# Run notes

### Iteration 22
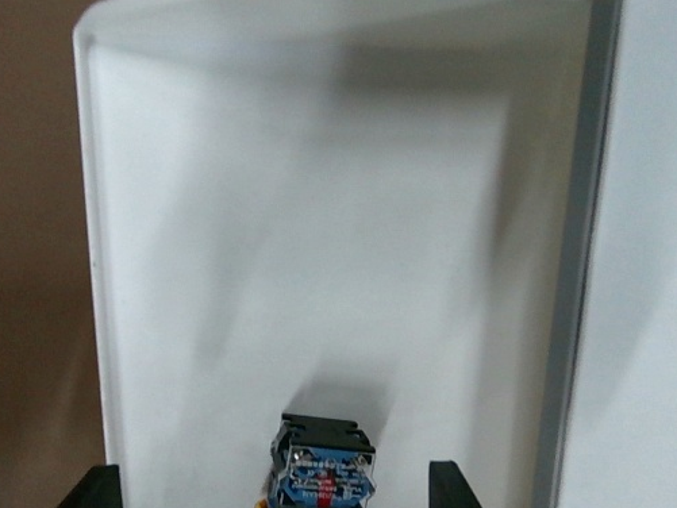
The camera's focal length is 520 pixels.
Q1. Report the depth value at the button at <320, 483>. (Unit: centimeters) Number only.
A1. 23

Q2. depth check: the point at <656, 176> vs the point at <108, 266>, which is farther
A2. point at <108, 266>

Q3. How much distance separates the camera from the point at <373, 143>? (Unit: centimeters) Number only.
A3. 23

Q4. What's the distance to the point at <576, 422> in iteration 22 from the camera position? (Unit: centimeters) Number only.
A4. 17


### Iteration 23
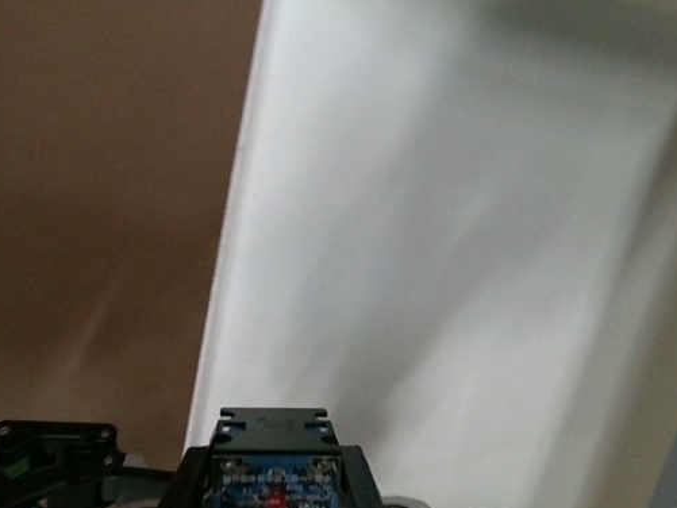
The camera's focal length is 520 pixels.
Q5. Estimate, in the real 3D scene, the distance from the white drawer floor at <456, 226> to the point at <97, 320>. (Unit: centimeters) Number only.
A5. 30

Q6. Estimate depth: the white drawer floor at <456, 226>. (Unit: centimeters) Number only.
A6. 25

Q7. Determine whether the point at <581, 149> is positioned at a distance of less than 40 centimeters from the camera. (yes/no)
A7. Yes


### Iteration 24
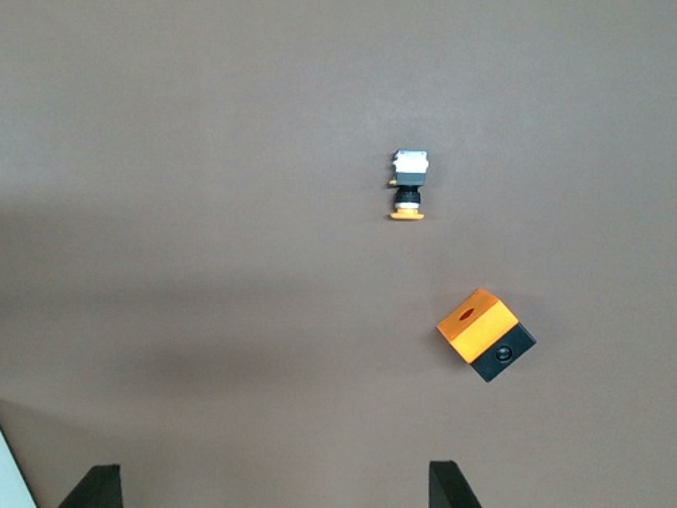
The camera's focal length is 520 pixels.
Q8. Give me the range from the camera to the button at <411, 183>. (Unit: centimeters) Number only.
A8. 60

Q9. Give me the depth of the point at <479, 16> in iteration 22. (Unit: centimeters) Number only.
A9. 18

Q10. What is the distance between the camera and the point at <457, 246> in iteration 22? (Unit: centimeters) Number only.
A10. 25

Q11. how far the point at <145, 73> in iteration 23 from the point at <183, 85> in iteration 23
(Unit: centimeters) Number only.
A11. 3

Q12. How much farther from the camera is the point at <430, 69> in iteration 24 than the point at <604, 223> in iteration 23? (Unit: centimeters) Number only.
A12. 35

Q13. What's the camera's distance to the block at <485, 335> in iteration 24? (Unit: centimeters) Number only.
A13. 57

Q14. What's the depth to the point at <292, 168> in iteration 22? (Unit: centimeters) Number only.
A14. 23

